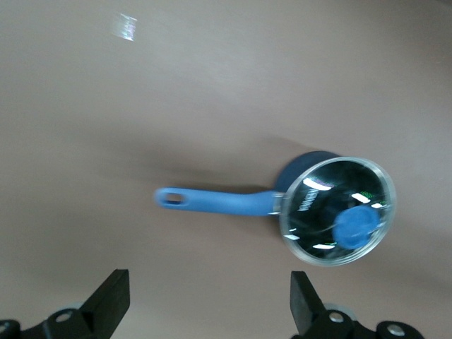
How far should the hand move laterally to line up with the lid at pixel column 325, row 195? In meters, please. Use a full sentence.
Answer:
The sideways correction needed to align the end effector with the lid at pixel column 325, row 195 is 0.152 m to the right.
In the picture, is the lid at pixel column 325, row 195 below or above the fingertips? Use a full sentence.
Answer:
The lid at pixel column 325, row 195 appears above the fingertips in the picture.
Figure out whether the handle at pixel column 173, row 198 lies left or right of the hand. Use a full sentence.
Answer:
Measured against the claw, the handle at pixel column 173, row 198 lies left.
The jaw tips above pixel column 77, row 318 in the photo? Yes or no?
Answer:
Yes.
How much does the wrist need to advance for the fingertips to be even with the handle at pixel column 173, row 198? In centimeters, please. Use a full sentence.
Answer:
Counting only the direction the gripper points, the handle at pixel column 173, row 198 is ahead of the jaw tips by 22.6 cm.
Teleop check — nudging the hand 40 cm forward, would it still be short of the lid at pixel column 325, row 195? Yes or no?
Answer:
No
